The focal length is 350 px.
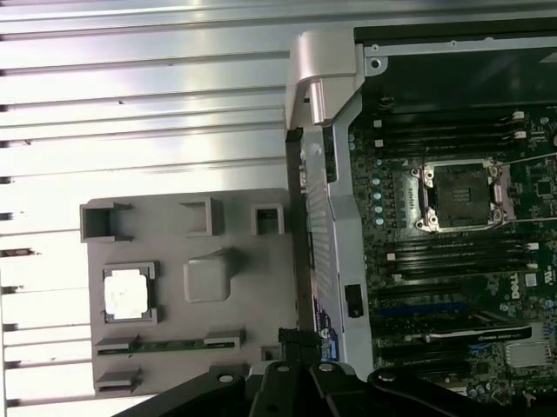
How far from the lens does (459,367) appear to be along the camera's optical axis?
1.154 ft

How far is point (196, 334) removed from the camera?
364 millimetres

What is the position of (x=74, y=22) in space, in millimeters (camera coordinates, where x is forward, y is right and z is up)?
(379, -227, 213)

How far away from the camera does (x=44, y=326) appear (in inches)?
14.44

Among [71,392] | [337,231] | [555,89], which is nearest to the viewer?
[337,231]

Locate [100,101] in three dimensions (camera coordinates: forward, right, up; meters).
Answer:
(0.377, -0.197, 0.123)

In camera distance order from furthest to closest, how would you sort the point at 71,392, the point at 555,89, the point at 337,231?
the point at 71,392
the point at 555,89
the point at 337,231

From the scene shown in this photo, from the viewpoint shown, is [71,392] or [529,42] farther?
[71,392]

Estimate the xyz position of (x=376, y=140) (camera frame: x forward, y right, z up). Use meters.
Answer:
(0.354, 0.101, 0.075)

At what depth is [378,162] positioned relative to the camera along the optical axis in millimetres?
355

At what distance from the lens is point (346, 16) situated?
1.265ft

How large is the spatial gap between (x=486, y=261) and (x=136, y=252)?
37.1cm

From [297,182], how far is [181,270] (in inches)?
6.07

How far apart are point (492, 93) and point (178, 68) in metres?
0.324

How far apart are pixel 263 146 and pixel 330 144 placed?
0.537 ft

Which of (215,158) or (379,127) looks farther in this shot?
(215,158)

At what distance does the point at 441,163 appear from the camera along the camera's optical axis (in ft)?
1.188

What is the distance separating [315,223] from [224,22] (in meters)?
0.257

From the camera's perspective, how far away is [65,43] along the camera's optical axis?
1.242 ft

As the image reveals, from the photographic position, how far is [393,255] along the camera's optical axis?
1.116ft

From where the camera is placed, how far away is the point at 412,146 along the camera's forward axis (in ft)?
1.191

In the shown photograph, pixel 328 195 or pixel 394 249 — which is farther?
pixel 394 249

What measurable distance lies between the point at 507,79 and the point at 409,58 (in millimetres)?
130
